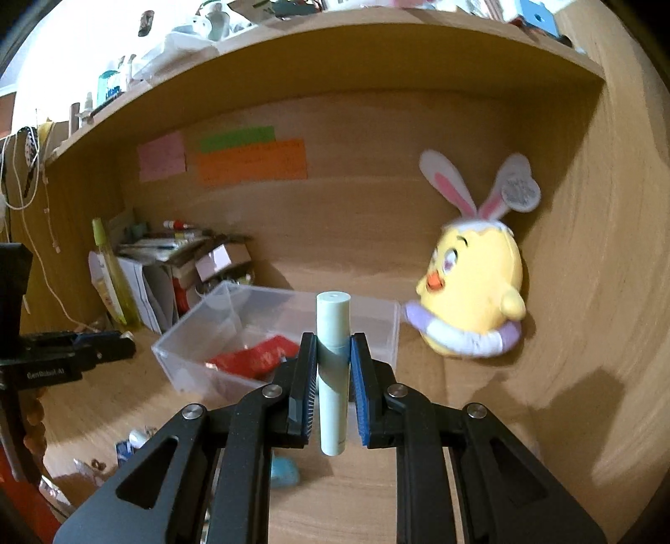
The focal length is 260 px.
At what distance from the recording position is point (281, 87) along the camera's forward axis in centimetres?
27.4

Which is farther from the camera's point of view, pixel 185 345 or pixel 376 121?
pixel 376 121

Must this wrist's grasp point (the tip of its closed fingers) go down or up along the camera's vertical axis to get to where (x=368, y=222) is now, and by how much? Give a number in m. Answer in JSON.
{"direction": "up", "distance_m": 0.122}

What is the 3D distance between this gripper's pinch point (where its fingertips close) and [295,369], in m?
0.045

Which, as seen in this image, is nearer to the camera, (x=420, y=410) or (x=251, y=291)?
(x=420, y=410)

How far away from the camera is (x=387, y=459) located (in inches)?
7.86

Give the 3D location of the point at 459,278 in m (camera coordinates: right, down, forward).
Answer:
(0.142, 0.001, 0.261)

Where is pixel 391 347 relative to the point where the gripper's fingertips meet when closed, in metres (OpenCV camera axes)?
(0.059, 0.032, 0.115)

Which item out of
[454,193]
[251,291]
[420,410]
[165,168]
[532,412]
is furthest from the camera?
[165,168]

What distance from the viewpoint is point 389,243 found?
0.400m

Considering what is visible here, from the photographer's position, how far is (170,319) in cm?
38.9

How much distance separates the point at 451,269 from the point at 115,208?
2.236 feet

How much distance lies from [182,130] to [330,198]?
31.7 centimetres

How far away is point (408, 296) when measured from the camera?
0.432 meters

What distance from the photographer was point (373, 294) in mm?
445

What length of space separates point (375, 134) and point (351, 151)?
44mm

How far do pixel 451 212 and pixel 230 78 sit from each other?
35.6cm

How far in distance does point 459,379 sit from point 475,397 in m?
0.034

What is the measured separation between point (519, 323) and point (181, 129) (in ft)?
2.041

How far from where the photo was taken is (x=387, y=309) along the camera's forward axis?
0.317 m

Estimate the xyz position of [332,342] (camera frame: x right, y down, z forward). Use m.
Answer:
(0.001, 0.028, 0.111)

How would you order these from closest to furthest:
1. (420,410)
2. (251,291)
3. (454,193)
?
(420,410)
(454,193)
(251,291)

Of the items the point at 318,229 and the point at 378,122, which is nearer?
the point at 378,122

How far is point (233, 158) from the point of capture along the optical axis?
0.382 meters

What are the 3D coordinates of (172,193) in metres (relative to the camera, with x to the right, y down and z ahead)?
(-0.317, -0.169, 0.431)

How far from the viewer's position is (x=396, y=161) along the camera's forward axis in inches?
13.38

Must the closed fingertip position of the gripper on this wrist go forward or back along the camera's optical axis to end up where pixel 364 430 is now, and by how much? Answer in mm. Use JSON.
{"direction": "back", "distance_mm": 66}
